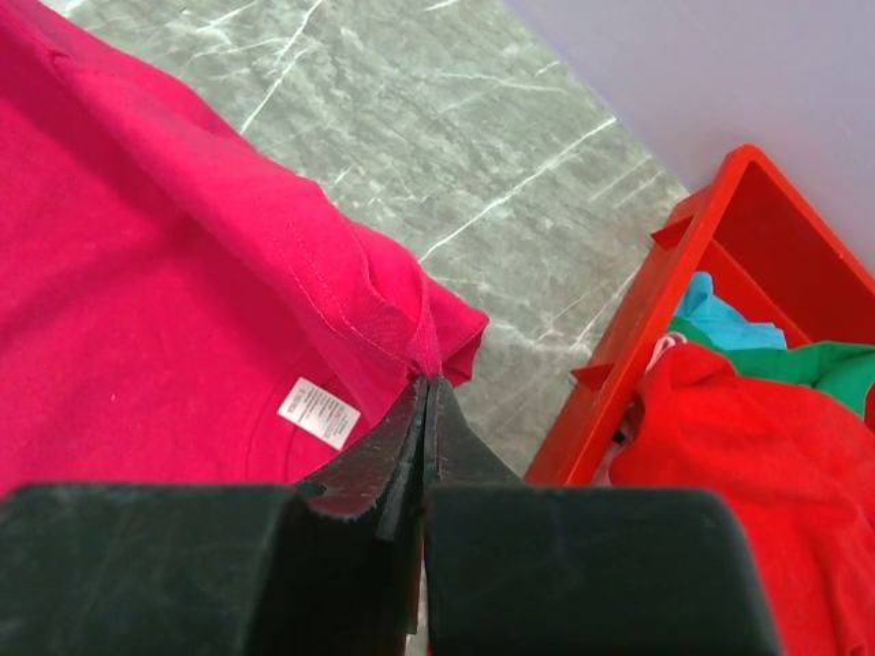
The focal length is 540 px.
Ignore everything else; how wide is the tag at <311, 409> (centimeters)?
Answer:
It's about 2.4 cm across.
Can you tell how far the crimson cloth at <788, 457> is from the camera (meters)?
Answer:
Around 0.294 m.
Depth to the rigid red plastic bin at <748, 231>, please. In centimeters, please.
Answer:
The depth is 44.9 cm.
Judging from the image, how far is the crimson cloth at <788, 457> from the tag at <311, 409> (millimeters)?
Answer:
Approximately 267 mm.
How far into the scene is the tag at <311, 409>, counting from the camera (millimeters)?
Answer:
About 308 mm.
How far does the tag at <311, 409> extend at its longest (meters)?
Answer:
Roughly 0.042 m at its longest.
